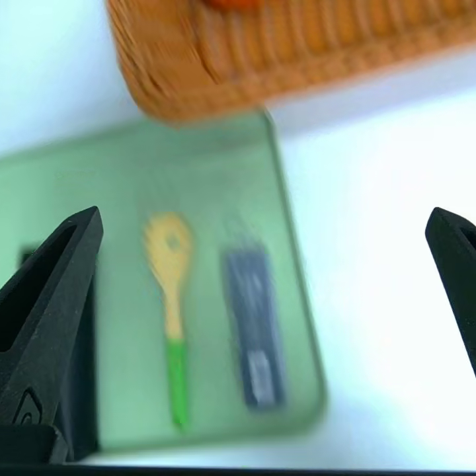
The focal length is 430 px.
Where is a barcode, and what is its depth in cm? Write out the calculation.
Position in the image: (258, 362)
Opposite edges: (257, 351), (265, 405)
Size in pixels = √((265 - 257)² + (405 - 351)²) = 55 px
Physical size ≈ 4.1 cm
Distance from the camera = focal length · physical size / size in pixels = 430 · 4.1 / 55 = 32.1 cm
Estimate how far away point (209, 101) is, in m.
0.261
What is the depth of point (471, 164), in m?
0.311
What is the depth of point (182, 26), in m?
0.324
